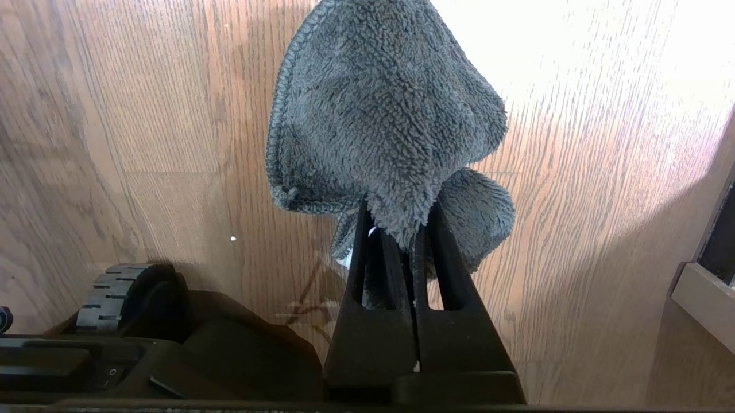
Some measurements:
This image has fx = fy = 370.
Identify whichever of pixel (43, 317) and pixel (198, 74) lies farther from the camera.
pixel (43, 317)
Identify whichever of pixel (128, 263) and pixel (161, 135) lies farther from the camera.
pixel (128, 263)
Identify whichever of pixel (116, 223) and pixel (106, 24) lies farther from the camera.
pixel (116, 223)
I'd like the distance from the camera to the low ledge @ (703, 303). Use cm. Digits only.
46.8
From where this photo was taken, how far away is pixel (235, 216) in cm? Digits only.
50.0
